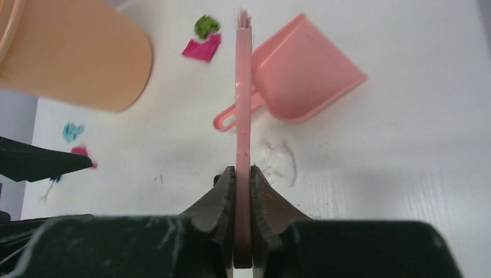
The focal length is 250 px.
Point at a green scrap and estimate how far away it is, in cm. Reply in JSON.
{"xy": [206, 26], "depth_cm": 45.5}
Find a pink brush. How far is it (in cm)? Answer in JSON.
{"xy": [244, 121], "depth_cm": 12.5}
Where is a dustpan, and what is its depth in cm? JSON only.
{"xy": [306, 73], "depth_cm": 36.0}
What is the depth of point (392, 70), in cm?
30.4
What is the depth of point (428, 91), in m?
0.282
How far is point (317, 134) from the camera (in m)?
0.339
